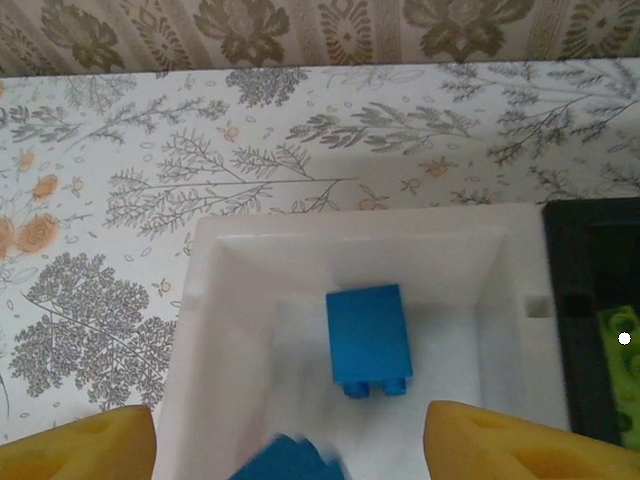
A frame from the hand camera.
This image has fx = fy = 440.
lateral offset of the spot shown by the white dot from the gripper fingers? 5.0 in right
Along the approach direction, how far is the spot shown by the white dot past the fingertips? 2.5 in
